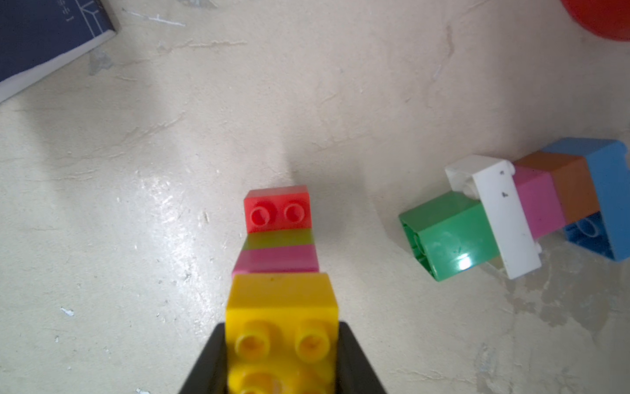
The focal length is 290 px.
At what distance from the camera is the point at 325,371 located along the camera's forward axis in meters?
0.084

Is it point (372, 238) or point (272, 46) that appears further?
point (372, 238)

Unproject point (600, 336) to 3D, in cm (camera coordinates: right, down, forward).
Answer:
(20.4, 9.2, 24.4)

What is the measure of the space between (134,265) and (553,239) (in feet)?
0.964

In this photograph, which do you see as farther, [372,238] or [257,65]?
[372,238]

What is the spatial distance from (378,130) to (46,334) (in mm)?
279

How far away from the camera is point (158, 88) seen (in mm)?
179

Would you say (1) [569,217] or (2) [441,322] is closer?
(1) [569,217]

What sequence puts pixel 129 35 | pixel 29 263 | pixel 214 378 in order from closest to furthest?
pixel 214 378
pixel 129 35
pixel 29 263

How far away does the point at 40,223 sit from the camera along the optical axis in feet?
0.621

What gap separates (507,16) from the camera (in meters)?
0.191

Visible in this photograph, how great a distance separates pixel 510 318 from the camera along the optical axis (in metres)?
0.235

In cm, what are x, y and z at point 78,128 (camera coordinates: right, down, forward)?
(-15.9, -4.2, 17.9)

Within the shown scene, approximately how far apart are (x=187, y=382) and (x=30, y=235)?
0.209 metres

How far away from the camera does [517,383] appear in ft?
0.812

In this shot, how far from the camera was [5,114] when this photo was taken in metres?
0.172

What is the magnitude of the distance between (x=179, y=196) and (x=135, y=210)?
0.108 ft

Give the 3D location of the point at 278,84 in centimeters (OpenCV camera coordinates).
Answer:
(-2.5, -6.8, 18.5)

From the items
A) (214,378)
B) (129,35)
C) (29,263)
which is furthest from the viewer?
(29,263)

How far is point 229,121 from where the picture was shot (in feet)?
0.615

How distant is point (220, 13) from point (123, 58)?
6.9 cm

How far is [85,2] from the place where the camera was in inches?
6.13

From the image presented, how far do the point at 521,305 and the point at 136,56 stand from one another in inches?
12.19
